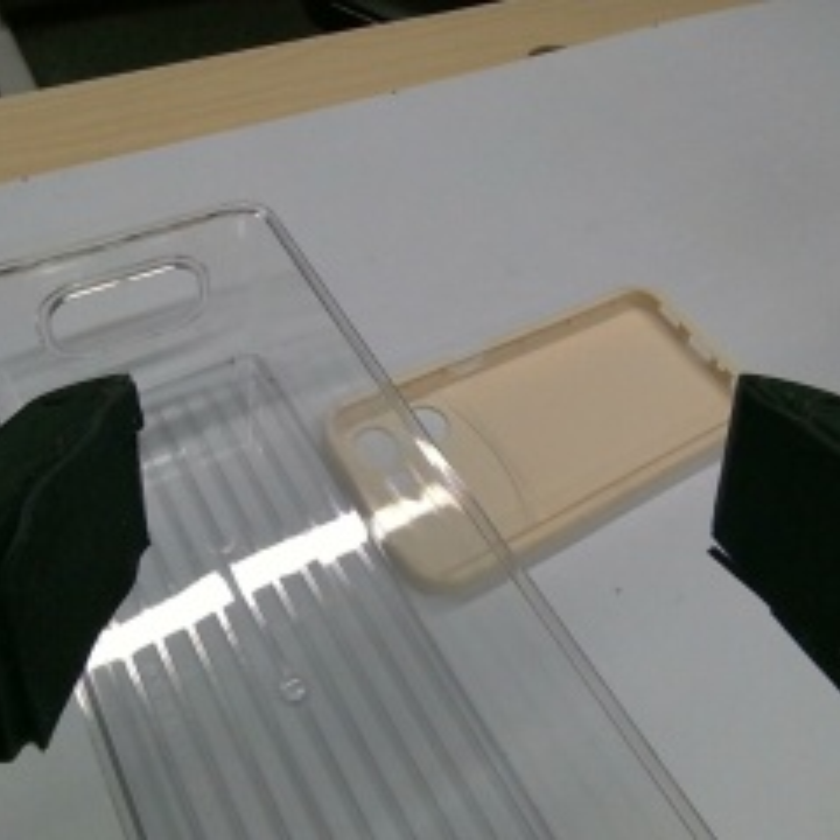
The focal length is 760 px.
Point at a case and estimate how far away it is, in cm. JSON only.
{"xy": [327, 701], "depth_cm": 23.0}
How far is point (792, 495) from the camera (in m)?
0.087
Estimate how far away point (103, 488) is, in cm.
8.8
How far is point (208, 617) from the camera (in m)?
0.239
